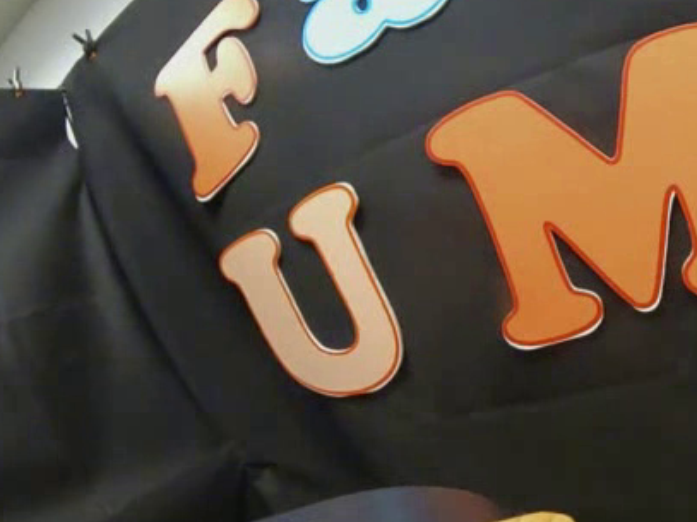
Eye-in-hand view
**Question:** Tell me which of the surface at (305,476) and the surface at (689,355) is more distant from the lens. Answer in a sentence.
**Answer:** Ranking the surface at (305,476) and the surface at (689,355) by depth, the farther comes out as the surface at (305,476).

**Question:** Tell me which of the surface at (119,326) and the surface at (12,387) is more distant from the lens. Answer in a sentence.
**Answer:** Ranking the surface at (119,326) and the surface at (12,387) by depth, the farther comes out as the surface at (119,326).

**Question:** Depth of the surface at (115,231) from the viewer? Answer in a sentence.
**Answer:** In camera coordinates, the surface at (115,231) has a depth of 103.0 cm.

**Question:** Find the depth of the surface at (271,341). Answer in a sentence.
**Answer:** The image puts the surface at (271,341) at a depth of 89.8 cm.

